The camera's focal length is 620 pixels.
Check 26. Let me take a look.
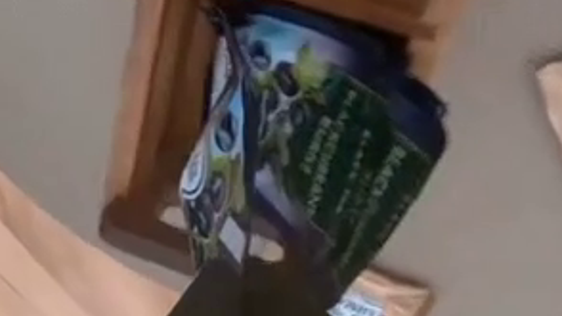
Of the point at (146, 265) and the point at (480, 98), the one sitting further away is the point at (146, 265).
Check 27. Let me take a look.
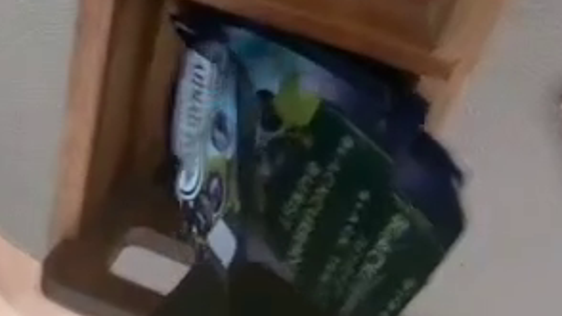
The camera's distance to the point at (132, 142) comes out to 172 mm.
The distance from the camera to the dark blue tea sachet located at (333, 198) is 123 mm.
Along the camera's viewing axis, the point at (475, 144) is 183 mm out.
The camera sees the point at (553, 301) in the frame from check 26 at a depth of 237 mm.
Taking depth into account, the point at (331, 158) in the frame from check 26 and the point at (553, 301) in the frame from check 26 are 127 mm apart.
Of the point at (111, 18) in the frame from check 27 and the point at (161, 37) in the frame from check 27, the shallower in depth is the point at (111, 18) in the frame from check 27.
